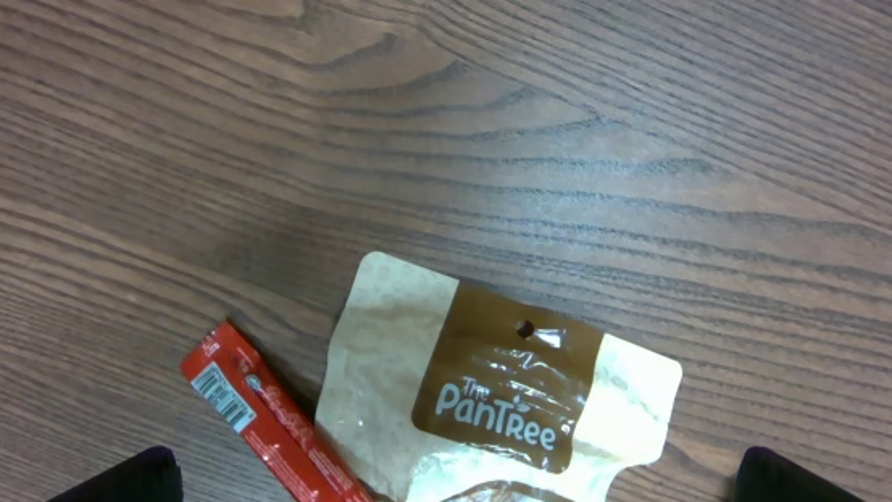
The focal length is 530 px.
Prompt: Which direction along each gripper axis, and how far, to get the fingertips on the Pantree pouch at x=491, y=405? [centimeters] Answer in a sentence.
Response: Go 1.8 cm to the right, 6.7 cm down and 10.6 cm forward.

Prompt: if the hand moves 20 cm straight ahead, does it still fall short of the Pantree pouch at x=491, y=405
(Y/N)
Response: N

